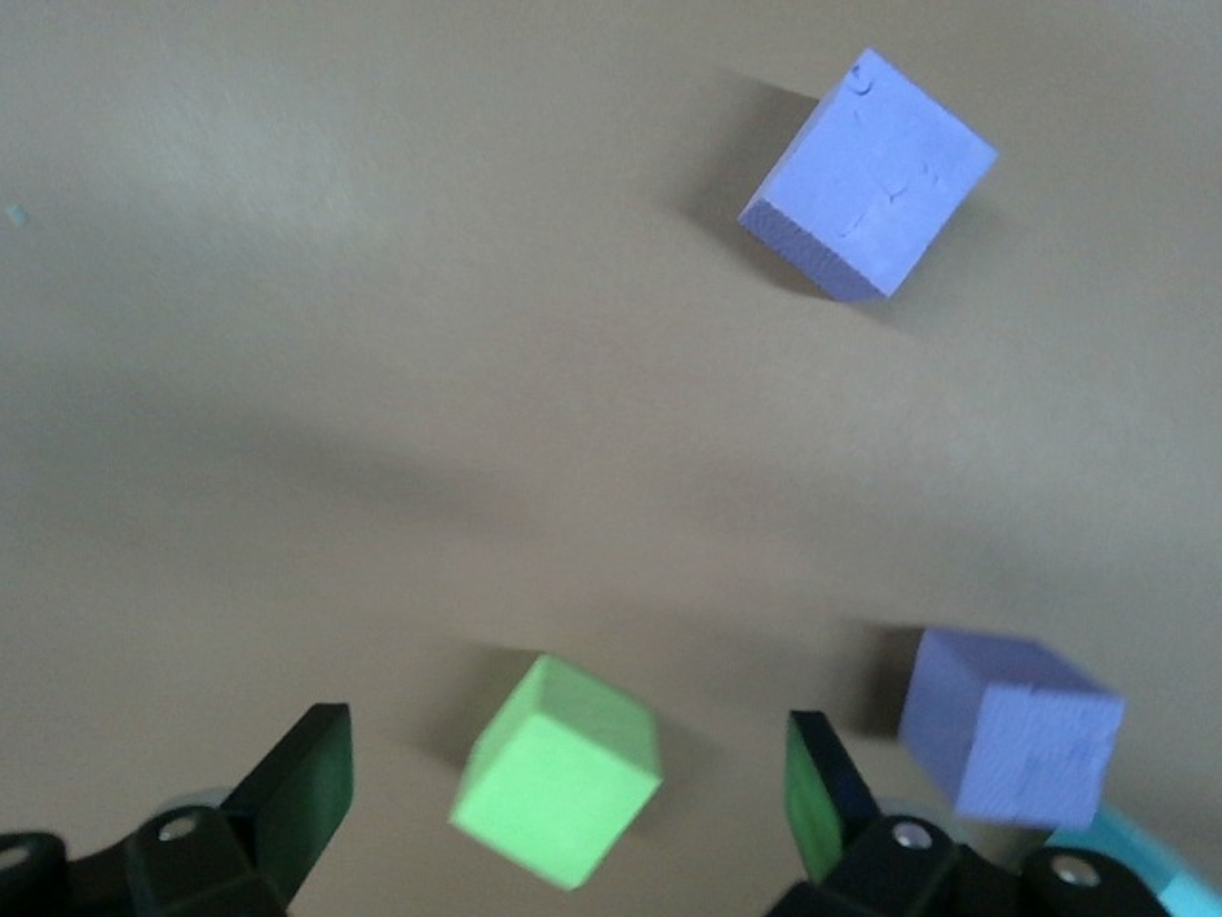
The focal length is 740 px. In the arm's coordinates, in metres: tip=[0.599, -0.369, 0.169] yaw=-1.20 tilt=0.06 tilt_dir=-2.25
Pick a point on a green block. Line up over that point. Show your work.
Green block: at (562, 772)
Spot straight below the gripper: (583, 549)
Gap right in the image ~ -0.009 m
Gap up in the image ~ -0.077 m
Image right, in the arm's axes = (cos(yaw), sin(yaw)) = (cos(-1.20), sin(-1.20)) = (0.362, -0.932)
Image up, in the arm's axes = (-sin(yaw), cos(yaw)) = (0.932, 0.362)
Move = gap right * image right + gap up * image up = -0.009 * (0.362, -0.932) + (-0.077) * (0.932, 0.362) = (-0.075, -0.019) m
New position = tip + move = (0.599, -0.369) + (-0.075, -0.019) = (0.524, -0.388) m
Distance to move = sqrt((-0.075)**2 + (-0.019)**2) = 0.077 m
Already lined up (within 0.02 m)? 0.077 >= 0.02, so no
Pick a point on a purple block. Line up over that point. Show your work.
Purple block: at (881, 167)
Spot straight below the gripper: (583, 549)
Gap right in the image ~ 0.110 m
Gap up in the image ~ 0.149 m
Image right, in the arm's axes = (cos(yaw), sin(yaw)) = (cos(-1.20), sin(-1.20)) = (0.362, -0.932)
Image up, in the arm's axes = (-sin(yaw), cos(yaw)) = (0.932, 0.362)
Move = gap right * image right + gap up * image up = 0.110 * (0.362, -0.932) + 0.149 * (0.932, 0.362) = (0.179, -0.049) m
New position = tip + move = (0.599, -0.369) + (0.179, -0.049) = (0.778, -0.418) m
Distance to move = sqrt(0.179**2 + (-0.049)**2) = 0.186 m
Already lined up (within 0.02 m)? 0.186 >= 0.02, so no
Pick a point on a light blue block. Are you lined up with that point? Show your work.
Light blue block: at (1114, 835)
Spot straight below the gripper: (583, 549)
Gap right in the image ~ 0.237 m
Gap up in the image ~ -0.133 m
Image right, in the arm's axes = (cos(yaw), sin(yaw)) = (cos(-1.20), sin(-1.20)) = (0.362, -0.932)
Image up, in the arm's axes = (-sin(yaw), cos(yaw)) = (0.932, 0.362)
Move = gap right * image right + gap up * image up = 0.237 * (0.362, -0.932) + (-0.133) * (0.932, 0.362) = (-0.038, -0.269) m
New position = tip + move = (0.599, -0.369) + (-0.038, -0.269) = (0.561, -0.638) m
Distance to move = sqrt((-0.038)**2 + (-0.269)**2) = 0.272 m
Lined up (within 0.02 m)? 0.272 >= 0.02, so no
